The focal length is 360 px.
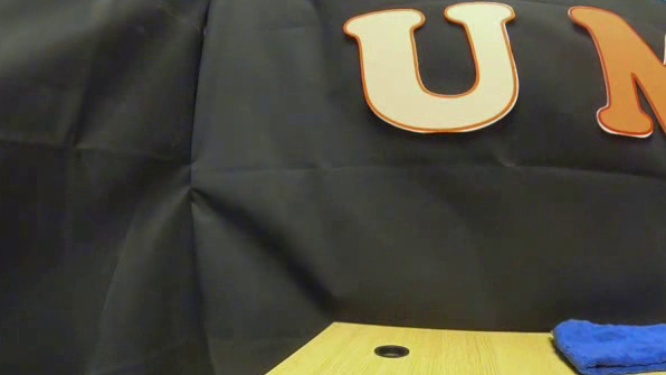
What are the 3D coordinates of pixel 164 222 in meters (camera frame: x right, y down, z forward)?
(-0.297, 0.058, 0.583)

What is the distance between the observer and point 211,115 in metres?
0.71

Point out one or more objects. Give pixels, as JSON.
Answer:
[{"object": "folded blue cloth", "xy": [640, 346]}]

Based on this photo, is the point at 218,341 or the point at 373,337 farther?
the point at 218,341

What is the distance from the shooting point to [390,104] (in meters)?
0.63

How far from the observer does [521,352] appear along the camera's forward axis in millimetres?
462

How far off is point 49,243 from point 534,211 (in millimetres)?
734

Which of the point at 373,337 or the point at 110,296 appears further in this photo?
the point at 373,337

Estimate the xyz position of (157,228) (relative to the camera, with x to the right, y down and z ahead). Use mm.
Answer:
(-302, 68, 561)

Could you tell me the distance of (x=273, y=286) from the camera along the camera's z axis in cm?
66.9

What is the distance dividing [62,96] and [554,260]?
82.2cm

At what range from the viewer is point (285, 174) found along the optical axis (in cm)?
66.9

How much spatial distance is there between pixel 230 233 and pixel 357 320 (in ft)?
1.04

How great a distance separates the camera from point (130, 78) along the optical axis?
1.701 feet

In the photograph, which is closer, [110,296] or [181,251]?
[110,296]

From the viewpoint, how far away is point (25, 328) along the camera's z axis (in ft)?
0.93

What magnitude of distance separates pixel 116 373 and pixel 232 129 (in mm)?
548

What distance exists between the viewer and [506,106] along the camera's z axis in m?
0.56
